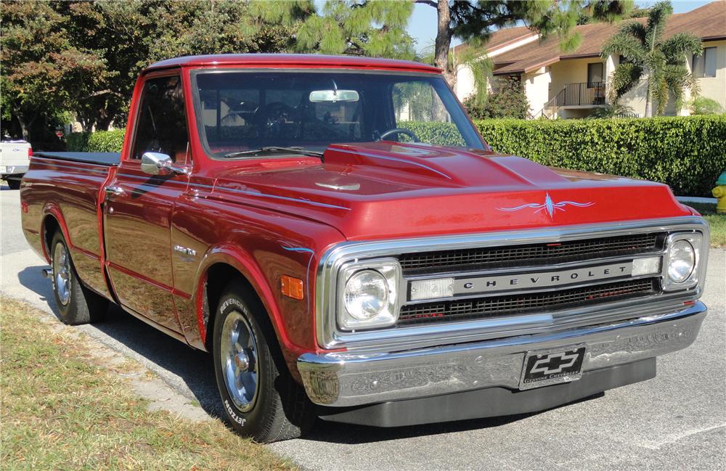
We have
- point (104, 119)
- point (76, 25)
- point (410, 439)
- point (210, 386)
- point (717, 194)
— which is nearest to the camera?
point (410, 439)

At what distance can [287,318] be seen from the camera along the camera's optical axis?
3.60 meters

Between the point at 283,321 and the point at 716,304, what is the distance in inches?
193

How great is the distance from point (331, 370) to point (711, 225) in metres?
10.1

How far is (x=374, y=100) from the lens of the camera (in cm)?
546

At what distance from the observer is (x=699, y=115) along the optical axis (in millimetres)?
16422

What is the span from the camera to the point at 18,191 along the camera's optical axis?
22.6m

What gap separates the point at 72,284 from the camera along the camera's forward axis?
22.0 feet

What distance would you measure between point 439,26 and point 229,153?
16133 millimetres

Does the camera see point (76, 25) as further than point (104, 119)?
No

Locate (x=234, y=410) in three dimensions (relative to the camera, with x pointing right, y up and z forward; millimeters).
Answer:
(-653, -891, 4250)

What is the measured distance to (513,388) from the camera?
12.0 ft

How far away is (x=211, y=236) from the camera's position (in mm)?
4230

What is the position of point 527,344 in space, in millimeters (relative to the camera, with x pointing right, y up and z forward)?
(708, -469, 3592)

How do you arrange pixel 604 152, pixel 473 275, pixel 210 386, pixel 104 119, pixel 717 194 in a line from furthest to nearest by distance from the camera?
pixel 104 119 → pixel 604 152 → pixel 717 194 → pixel 210 386 → pixel 473 275

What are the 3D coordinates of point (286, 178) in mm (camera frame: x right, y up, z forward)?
(-391, 289, 4258)

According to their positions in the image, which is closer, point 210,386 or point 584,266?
point 584,266

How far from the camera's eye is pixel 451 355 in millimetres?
3463

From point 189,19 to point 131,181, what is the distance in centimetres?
2816

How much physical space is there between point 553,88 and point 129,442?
41.9 m

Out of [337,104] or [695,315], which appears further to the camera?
[337,104]

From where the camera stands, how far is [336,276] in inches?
131

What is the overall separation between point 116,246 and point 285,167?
4.97 feet
